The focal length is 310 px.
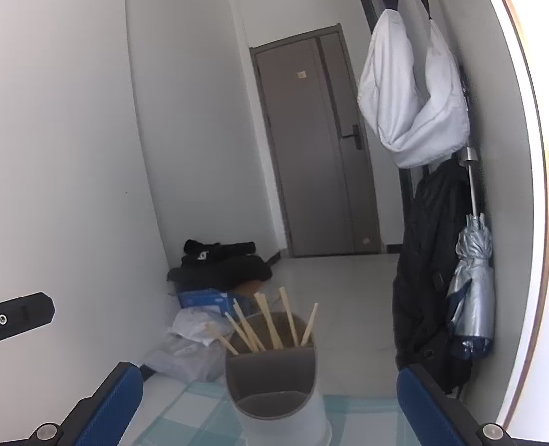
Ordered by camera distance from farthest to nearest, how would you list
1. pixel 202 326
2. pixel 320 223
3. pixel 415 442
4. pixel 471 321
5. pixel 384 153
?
pixel 320 223 → pixel 384 153 → pixel 202 326 → pixel 471 321 → pixel 415 442

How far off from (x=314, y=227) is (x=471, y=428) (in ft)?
8.66

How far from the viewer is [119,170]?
124.7 cm

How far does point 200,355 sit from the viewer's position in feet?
3.71

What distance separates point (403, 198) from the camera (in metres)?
0.95

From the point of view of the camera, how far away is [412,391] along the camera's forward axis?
0.09 meters

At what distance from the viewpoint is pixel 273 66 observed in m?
2.49

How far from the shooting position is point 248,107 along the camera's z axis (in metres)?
2.54

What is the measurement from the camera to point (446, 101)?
1.249 ft

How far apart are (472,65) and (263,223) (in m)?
2.27

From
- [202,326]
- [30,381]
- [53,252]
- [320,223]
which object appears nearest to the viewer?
[30,381]

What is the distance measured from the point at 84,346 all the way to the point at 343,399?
1020 mm

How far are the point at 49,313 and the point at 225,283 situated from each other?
50.67 inches

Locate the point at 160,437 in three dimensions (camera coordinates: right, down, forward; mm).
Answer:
(-177, 317, 356)

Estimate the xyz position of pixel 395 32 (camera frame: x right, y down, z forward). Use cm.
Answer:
(21.8, -36.3, 45.6)

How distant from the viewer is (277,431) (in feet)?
0.88

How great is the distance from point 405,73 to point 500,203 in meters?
0.27

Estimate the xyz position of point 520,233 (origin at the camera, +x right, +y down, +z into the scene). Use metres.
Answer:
(0.292, -0.003, 0.280)

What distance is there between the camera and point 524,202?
26.1 cm

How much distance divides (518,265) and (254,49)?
2817 mm

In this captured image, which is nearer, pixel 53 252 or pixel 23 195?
pixel 23 195

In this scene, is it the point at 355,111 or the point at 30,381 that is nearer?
the point at 30,381

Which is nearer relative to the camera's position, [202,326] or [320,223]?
[202,326]
